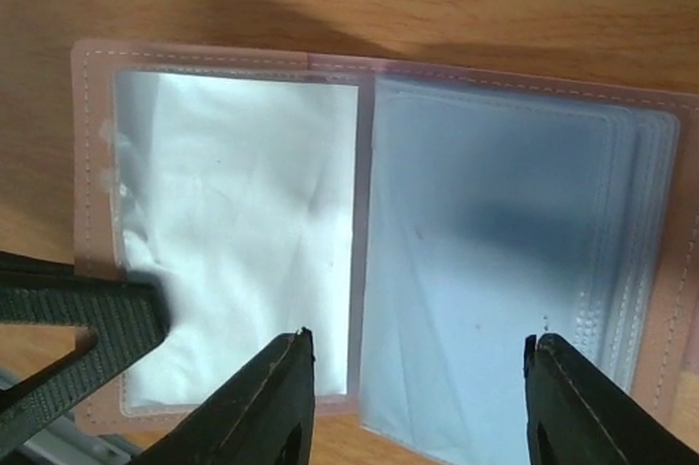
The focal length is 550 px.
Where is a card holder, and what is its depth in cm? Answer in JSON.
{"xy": [417, 211], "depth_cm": 12.7}
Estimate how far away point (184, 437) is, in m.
0.061
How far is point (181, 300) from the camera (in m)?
0.146
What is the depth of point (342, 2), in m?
0.144
